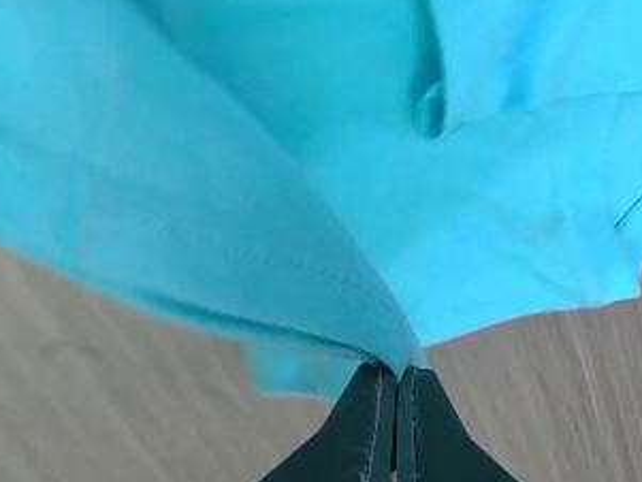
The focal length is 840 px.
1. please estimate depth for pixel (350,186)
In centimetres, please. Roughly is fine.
I'd say 29 cm.
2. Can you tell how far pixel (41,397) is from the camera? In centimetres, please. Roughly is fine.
The camera is 28 cm from pixel (41,397).
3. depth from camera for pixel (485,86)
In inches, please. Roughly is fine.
Depth: 11 in.
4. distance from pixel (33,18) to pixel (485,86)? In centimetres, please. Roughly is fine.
15 cm or so.
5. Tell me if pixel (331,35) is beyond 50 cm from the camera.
No
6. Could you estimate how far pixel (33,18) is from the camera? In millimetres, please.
I'd say 222 mm.
